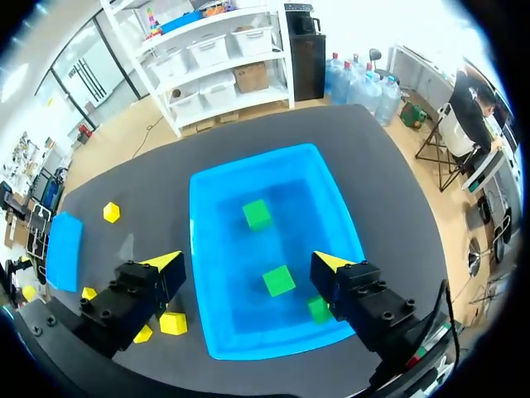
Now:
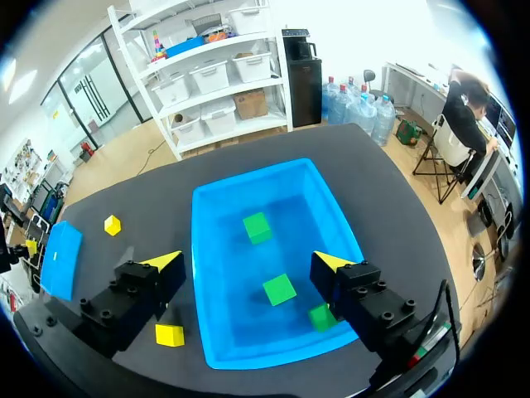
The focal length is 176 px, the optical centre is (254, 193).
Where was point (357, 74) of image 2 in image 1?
[362, 52]
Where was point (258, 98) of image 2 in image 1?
[259, 71]
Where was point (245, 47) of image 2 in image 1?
[245, 21]
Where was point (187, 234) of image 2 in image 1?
[186, 223]
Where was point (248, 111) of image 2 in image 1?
[249, 84]
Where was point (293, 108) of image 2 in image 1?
[295, 82]
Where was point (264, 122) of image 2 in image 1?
[265, 95]
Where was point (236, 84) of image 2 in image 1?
[236, 57]
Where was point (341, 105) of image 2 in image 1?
[345, 82]
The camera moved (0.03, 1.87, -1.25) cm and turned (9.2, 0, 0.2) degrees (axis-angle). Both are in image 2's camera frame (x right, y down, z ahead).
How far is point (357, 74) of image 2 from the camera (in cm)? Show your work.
Match in image 1: (362, 52)
Lens distortion: too large to triangulate
Estimated depth ≈ 131.7 cm
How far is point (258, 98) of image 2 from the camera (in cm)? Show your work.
Match in image 1: (259, 71)
Lens distortion: too large to triangulate
Estimated depth ≈ 140.9 cm
